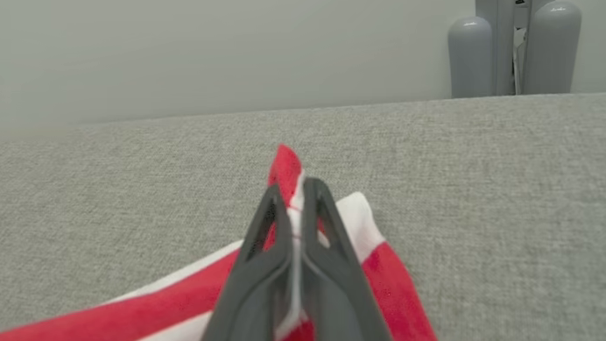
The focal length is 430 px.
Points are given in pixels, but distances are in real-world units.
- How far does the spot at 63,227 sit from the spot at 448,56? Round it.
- It's about 0.38 metres.
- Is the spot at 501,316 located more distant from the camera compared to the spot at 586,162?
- No
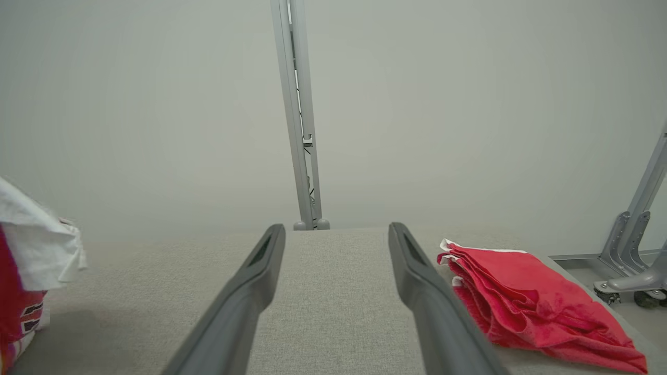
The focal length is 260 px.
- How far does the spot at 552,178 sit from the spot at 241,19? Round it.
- It's about 0.91 metres.
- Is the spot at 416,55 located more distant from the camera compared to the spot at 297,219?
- No
